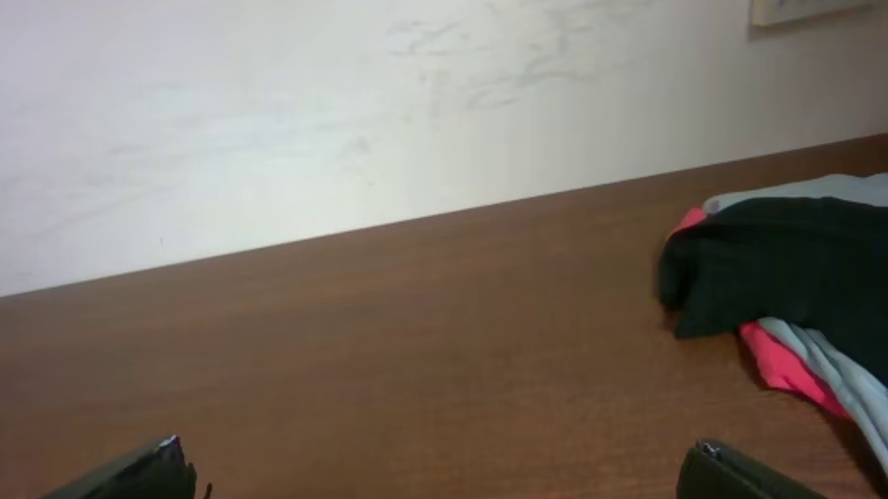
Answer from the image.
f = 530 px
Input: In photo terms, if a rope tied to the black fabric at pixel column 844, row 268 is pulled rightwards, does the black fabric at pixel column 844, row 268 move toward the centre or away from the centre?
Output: away from the centre
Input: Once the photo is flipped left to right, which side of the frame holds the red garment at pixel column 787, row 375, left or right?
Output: left
